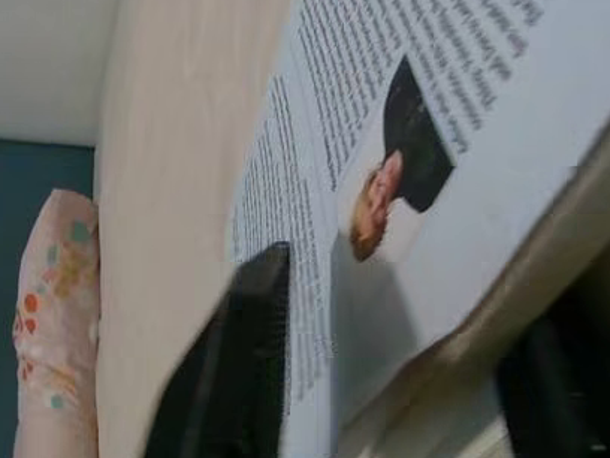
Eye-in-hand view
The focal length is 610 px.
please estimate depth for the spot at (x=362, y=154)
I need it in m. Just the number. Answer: 0.115
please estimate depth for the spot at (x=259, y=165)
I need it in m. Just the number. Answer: 0.212
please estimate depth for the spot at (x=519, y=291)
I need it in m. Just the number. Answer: 0.069
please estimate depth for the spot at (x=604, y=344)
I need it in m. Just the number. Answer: 0.070
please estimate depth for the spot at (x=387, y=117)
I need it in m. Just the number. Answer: 0.104
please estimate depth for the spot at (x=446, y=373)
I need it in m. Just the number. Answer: 0.079
